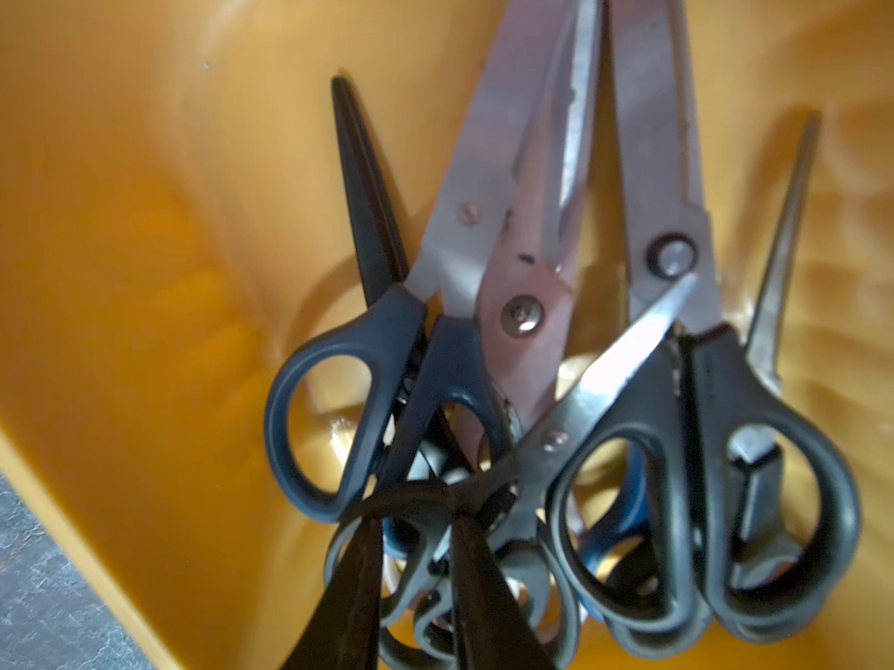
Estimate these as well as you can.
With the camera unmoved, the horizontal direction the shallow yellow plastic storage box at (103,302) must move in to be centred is right.
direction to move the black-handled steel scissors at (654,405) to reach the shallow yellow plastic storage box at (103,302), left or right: left
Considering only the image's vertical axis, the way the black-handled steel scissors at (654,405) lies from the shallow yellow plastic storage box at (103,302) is down.
